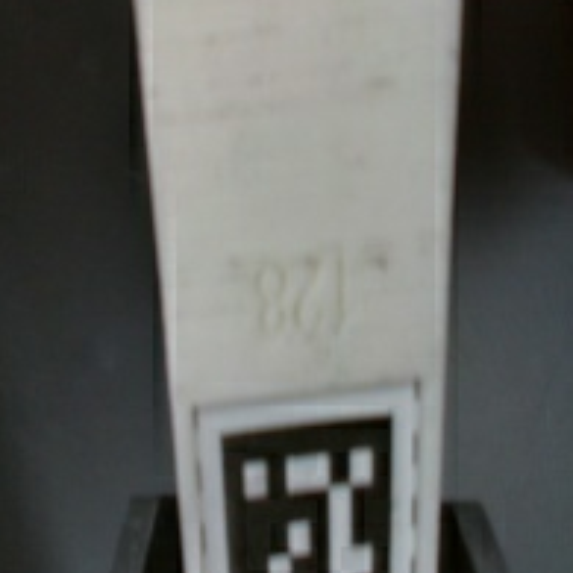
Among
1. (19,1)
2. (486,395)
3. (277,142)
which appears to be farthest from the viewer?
(486,395)

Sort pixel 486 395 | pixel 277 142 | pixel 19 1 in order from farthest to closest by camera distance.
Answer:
pixel 486 395, pixel 19 1, pixel 277 142

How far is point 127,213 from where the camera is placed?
109 mm

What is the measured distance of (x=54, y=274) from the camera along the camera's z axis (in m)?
0.112

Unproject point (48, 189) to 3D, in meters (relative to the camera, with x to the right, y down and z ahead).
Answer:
(-0.056, -0.013, 0.108)

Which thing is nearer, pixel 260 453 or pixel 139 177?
pixel 260 453

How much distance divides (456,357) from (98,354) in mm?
90

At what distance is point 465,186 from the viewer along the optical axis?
0.110 meters

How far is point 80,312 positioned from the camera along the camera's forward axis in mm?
114

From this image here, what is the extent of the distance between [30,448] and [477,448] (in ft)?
0.383

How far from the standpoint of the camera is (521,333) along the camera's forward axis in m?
0.117

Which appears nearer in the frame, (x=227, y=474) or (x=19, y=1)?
(x=227, y=474)

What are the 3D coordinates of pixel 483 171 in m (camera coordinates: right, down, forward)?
(0.046, -0.015, 0.109)

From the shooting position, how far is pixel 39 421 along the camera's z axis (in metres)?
0.119

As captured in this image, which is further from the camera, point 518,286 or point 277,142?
point 518,286

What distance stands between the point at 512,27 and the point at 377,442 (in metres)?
0.071

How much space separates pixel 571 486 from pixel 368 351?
0.318ft

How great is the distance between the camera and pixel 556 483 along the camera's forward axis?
0.412 feet

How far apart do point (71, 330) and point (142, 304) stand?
18 millimetres

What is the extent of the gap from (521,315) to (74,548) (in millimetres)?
121

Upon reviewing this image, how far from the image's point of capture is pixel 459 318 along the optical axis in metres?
0.116

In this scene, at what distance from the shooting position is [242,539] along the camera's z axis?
64 millimetres

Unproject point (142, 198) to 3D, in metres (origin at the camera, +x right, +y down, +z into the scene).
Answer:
(-0.034, -0.012, 0.109)
